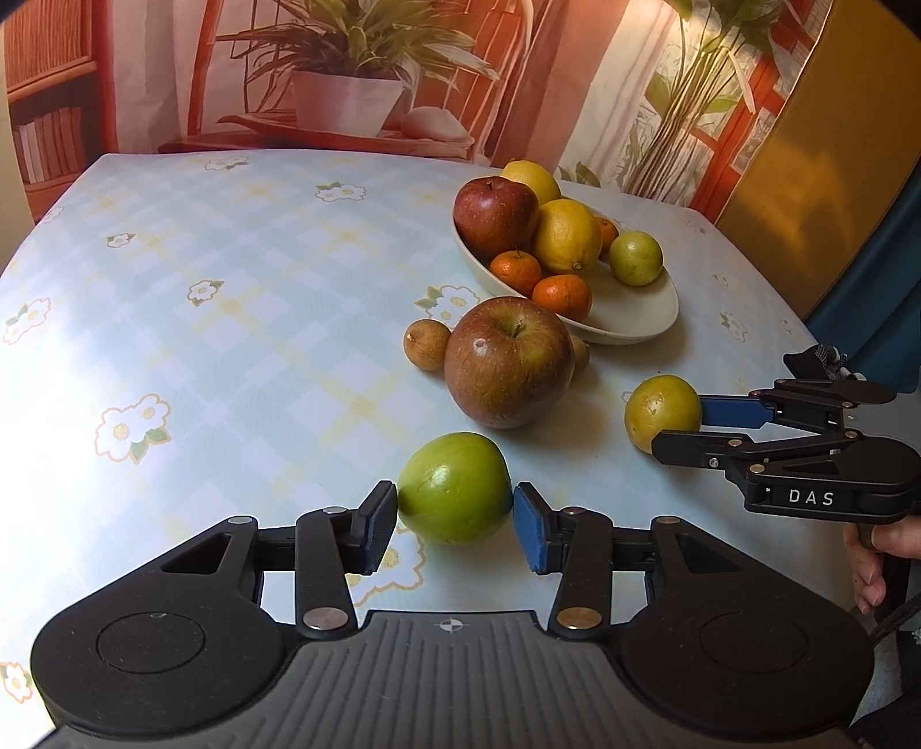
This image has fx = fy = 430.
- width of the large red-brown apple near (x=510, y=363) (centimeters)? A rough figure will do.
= 6
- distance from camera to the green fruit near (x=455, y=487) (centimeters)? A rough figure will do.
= 15
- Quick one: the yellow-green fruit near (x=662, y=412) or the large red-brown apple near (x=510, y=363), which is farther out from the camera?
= yellow-green fruit
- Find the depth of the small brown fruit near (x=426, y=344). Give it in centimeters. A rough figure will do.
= 22
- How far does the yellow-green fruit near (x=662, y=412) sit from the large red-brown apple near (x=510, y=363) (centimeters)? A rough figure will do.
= 10
